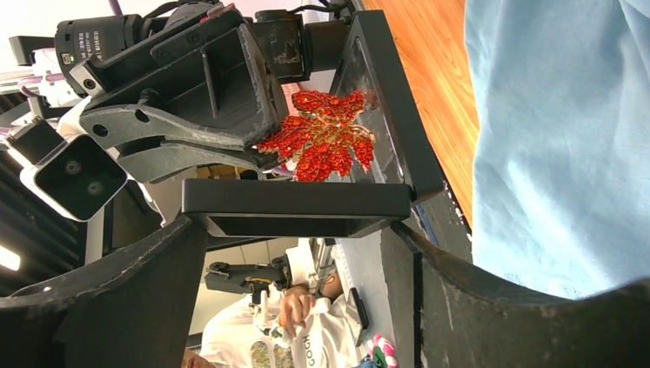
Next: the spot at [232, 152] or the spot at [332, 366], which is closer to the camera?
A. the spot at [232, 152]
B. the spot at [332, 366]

A. the spot at [232, 152]

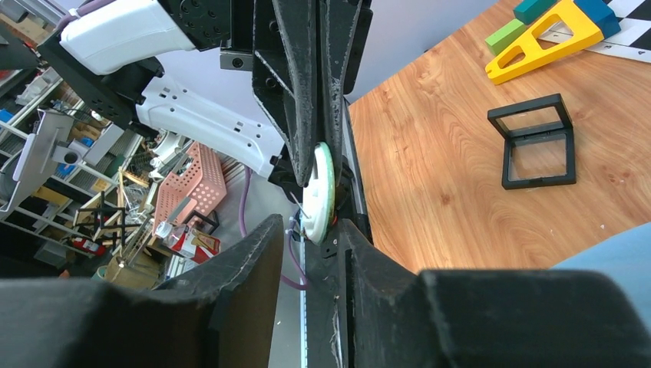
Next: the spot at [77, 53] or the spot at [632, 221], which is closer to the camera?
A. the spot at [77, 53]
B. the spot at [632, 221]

B. the spot at [632, 221]

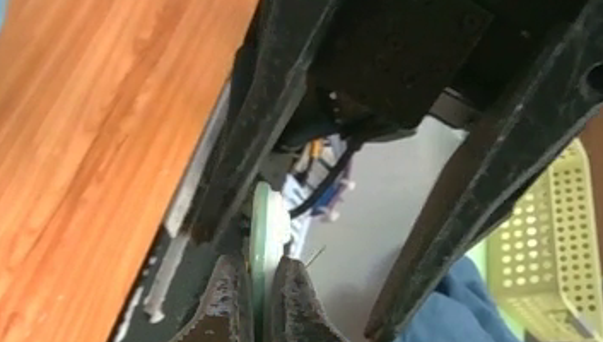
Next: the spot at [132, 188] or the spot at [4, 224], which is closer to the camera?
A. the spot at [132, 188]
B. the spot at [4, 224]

B. the spot at [4, 224]

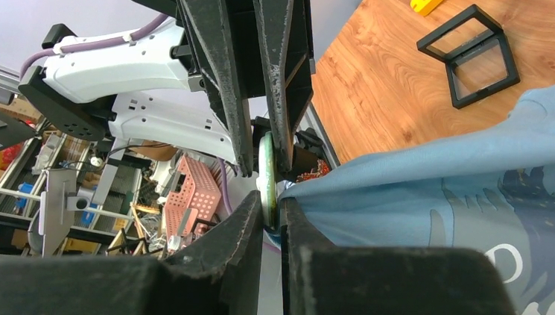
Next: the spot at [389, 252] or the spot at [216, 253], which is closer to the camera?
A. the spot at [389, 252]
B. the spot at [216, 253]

A. the spot at [389, 252]

